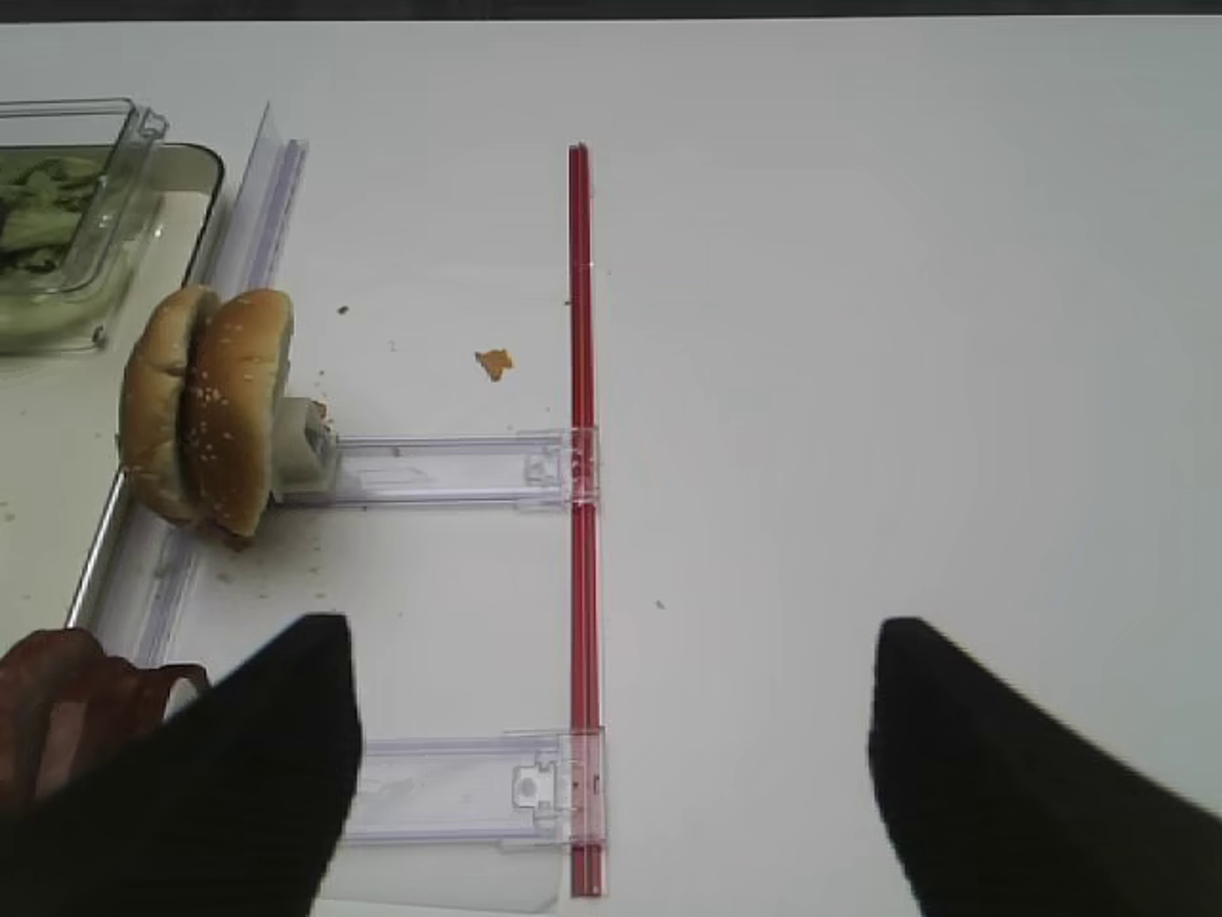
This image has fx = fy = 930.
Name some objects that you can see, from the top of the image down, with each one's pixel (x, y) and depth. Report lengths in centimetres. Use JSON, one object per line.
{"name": "clear plastic container", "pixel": [79, 203], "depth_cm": 46.8}
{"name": "brown crumb", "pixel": [495, 363], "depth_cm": 44.2}
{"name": "sesame burger bun", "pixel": [239, 367], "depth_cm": 31.4}
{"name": "sesame burger bun", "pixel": [155, 375], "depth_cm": 31.6}
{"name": "metal tray", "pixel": [58, 411], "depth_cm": 42.2}
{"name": "dark red object", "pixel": [35, 671], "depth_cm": 27.5}
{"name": "dark red object", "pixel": [147, 709], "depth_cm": 28.3}
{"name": "dark red object", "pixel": [587, 875], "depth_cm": 30.9}

